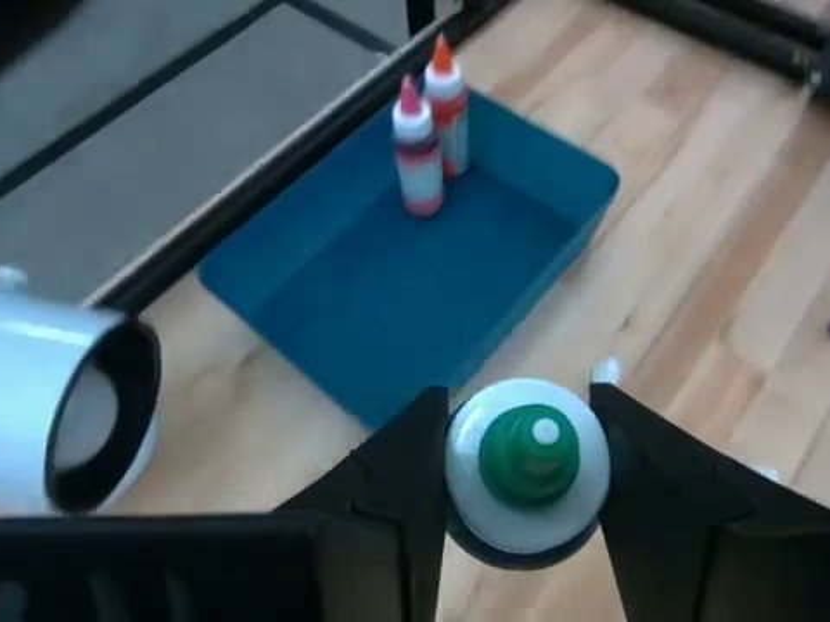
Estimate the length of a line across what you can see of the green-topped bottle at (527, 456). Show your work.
True size ≈ 3.0 cm
Endpoints: (527, 379), (527, 567)
Size in pixels = 567 − 379 = 188 px
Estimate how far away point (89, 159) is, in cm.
157.4
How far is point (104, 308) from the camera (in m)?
0.42
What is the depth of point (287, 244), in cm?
42.8
